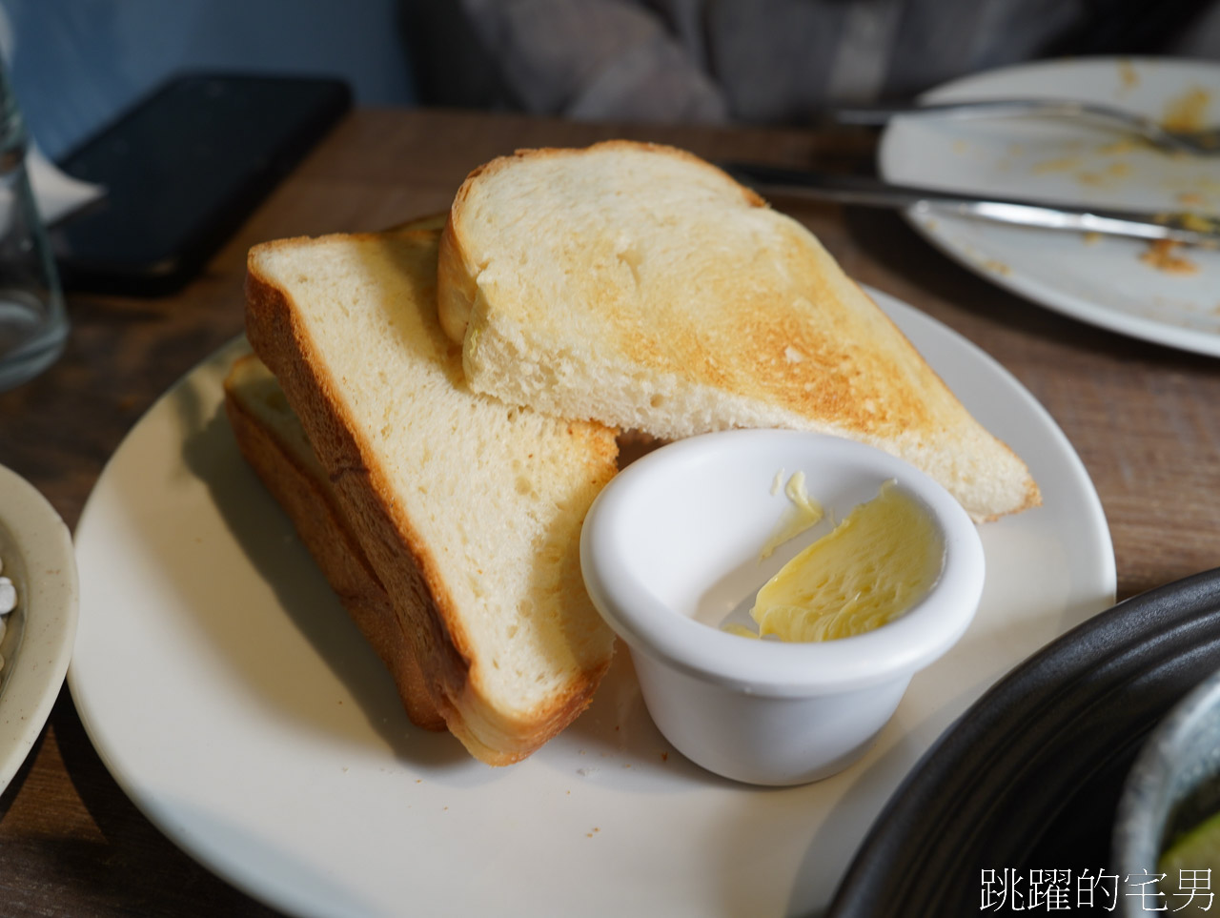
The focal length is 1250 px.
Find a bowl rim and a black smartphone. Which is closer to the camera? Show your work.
Bowl rim: at (782, 657), depth ≈ 18.6 cm
Black smartphone: at (187, 176), depth ≈ 39.6 cm
Comparison: 18.6 < 39.6
Closer to the camera: bowl rim
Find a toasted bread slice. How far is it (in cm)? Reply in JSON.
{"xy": [687, 316], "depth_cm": 24.4}
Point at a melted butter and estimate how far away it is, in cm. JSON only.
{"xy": [855, 573], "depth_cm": 21.0}
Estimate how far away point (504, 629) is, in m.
0.21
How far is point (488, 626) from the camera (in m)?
0.21
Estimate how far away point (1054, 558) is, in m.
0.24
